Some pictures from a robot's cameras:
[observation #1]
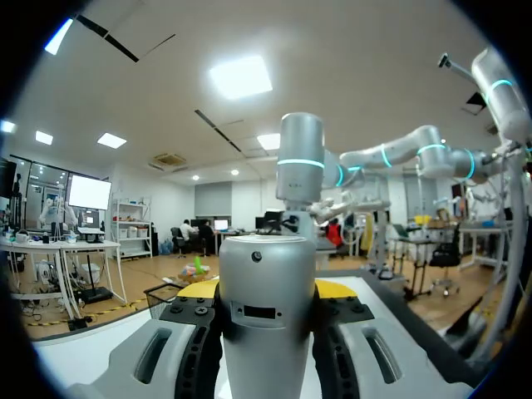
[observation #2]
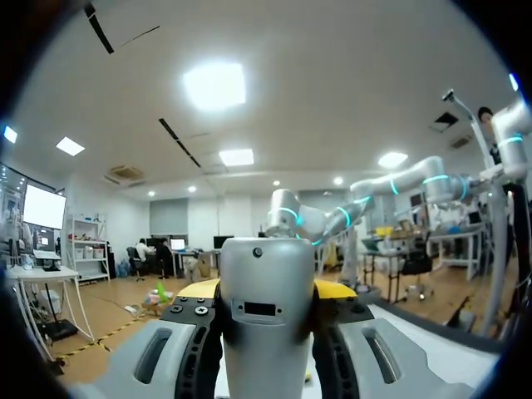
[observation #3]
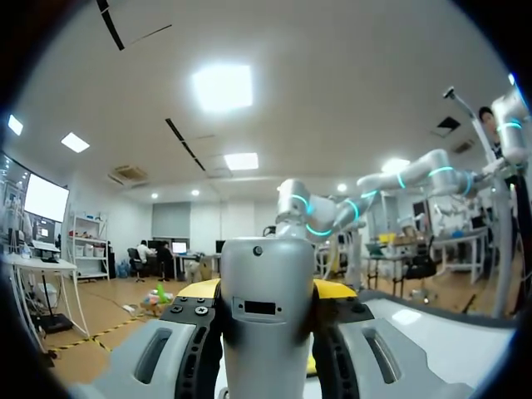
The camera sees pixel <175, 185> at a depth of 3.94 meters.
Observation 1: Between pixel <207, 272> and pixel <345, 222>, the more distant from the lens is pixel <345, 222>.
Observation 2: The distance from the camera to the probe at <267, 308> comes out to 0.07 meters.
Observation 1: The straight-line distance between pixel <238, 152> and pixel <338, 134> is 2.21 meters.
